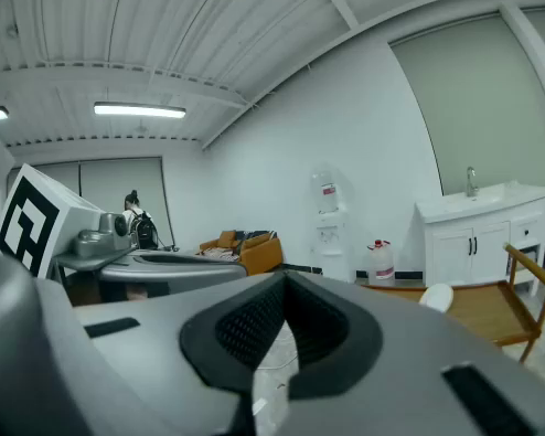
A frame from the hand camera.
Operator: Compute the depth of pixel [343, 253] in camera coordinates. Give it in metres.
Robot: Somewhere near 1.57 metres.
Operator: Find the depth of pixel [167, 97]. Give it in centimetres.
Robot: Around 185 centimetres.
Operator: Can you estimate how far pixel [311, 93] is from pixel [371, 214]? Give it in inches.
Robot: That's roughly 62 inches.
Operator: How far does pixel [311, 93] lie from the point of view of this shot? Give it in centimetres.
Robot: Roughly 163 centimetres.
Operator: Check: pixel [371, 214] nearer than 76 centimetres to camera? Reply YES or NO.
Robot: NO.
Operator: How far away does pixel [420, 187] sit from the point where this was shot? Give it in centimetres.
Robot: It's roughly 114 centimetres from the lens.
